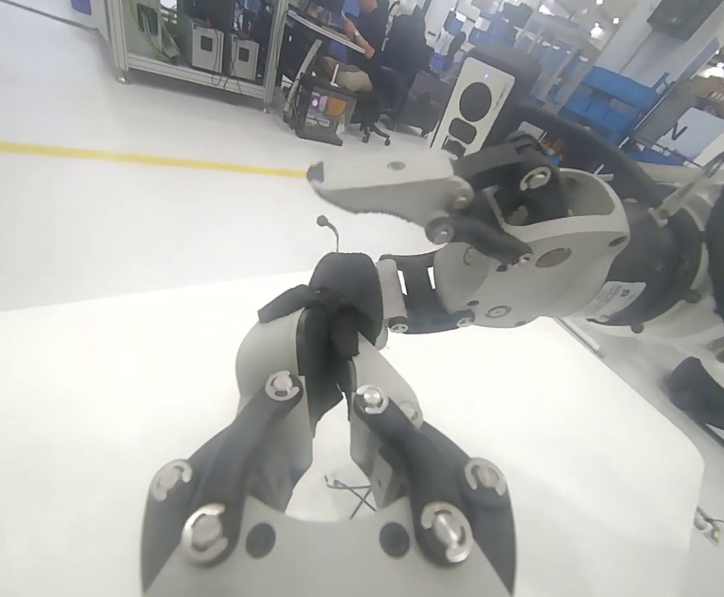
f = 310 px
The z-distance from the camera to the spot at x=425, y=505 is 6.2cm.
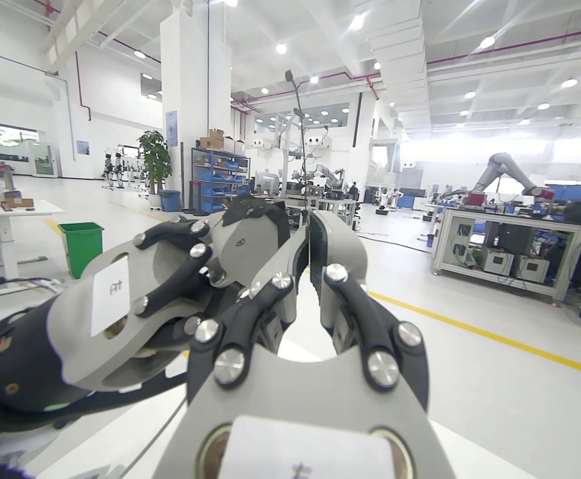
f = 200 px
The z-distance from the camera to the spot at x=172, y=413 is 33.9cm.
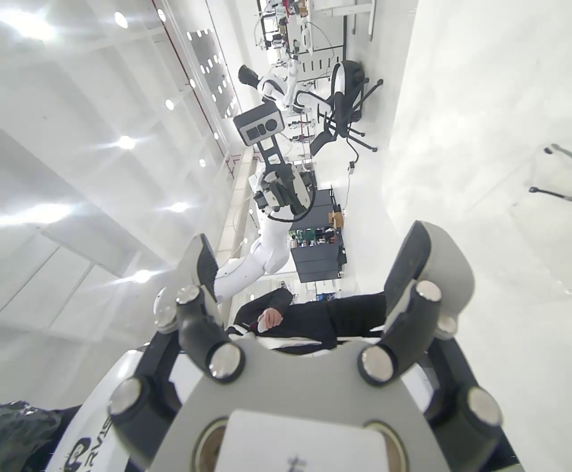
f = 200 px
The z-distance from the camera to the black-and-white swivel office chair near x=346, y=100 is 232.5cm.
